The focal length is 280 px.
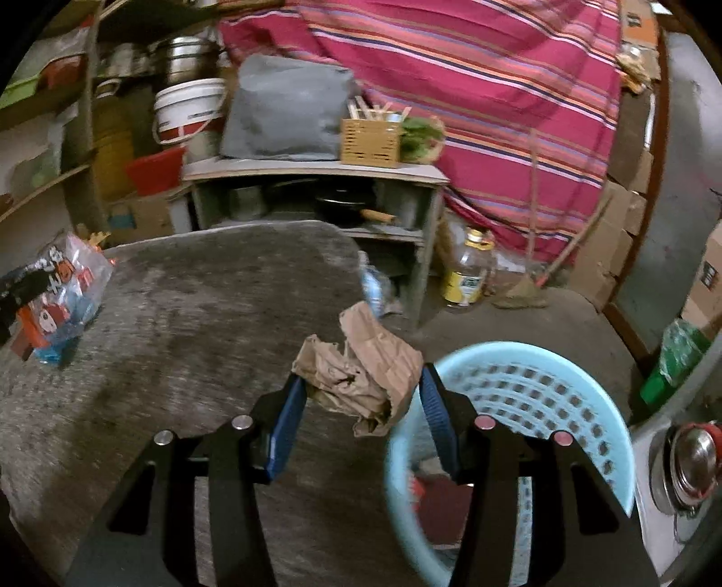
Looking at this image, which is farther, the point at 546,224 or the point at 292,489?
the point at 546,224

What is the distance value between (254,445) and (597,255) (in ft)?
5.566

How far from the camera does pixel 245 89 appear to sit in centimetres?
61.2

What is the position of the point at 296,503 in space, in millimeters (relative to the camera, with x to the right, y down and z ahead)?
(-41, 129, 135)

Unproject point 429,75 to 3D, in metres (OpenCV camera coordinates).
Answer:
(0.251, -0.819, 0.767)

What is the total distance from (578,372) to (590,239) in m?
1.394

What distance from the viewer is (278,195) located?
90.0cm

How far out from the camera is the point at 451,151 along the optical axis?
96.6 centimetres

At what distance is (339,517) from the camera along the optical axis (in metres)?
0.128

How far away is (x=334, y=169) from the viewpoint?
66.3cm

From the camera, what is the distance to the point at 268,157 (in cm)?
76.1

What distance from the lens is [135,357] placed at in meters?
0.215

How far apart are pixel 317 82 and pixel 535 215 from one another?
1.059 meters

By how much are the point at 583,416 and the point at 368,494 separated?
0.814ft

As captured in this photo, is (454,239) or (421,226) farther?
(454,239)

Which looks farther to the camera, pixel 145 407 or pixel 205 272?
pixel 205 272

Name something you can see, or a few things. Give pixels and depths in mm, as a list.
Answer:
- crumpled brown paper bag [361,375]: 105 mm
- light-blue perforated plastic basket [564,384]: 233 mm

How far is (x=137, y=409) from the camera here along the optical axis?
0.170 m
